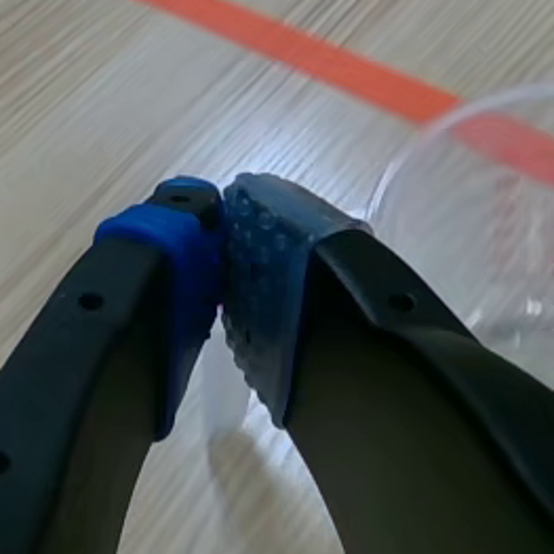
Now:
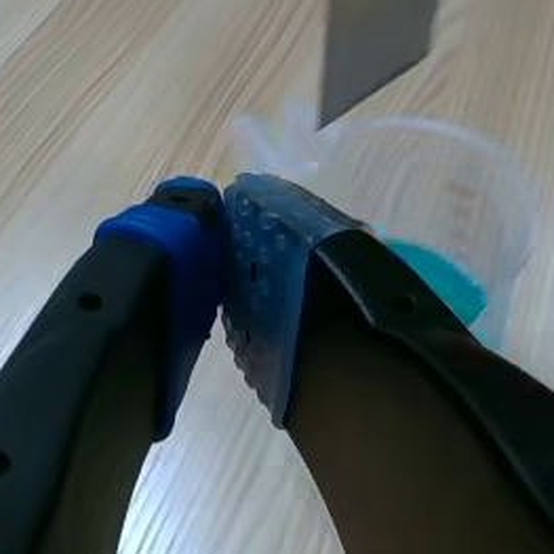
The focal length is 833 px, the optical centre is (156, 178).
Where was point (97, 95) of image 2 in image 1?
out of view
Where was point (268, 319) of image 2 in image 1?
on the gripper
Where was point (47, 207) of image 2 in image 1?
out of view
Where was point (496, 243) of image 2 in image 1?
out of view
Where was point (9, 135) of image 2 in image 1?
out of view
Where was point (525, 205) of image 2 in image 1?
out of view
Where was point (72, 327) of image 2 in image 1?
on the gripper
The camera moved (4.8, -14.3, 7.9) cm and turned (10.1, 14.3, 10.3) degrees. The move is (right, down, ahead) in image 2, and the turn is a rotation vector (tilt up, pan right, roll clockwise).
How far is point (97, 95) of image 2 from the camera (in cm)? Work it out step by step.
In image 1: out of view, so can't triangulate
Depth by eye ≈ 47.1 cm
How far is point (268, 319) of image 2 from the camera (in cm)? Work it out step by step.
In image 1: it moves with the camera, so can't triangulate
Depth by eye ≈ 9.2 cm
